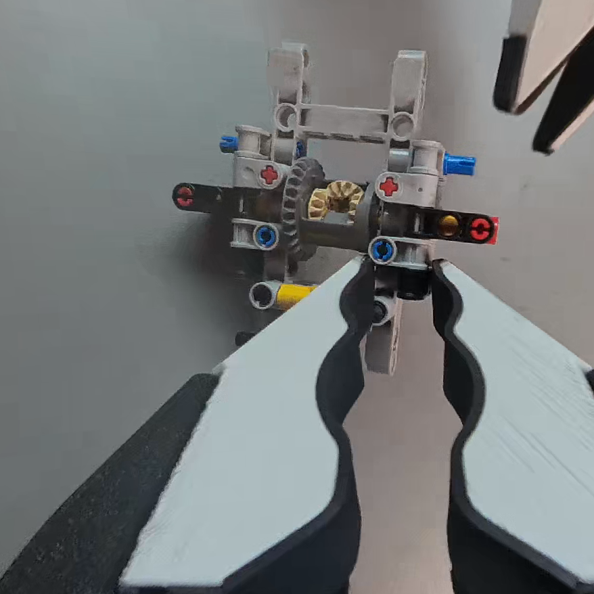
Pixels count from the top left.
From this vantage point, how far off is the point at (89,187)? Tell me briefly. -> The depth of the point at (89,187) is 17.5cm.
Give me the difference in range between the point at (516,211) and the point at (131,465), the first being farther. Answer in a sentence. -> Along the depth axis, the point at (516,211) lies beyond the point at (131,465) by 12.5cm.
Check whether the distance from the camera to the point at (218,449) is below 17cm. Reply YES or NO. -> YES
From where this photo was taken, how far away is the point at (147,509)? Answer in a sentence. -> The camera sees the point at (147,509) at a depth of 7.6cm.
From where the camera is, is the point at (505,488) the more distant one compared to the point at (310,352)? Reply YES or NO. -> NO
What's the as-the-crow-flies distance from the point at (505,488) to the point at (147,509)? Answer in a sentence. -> The direct distance between the point at (505,488) and the point at (147,509) works out to 4.7cm.
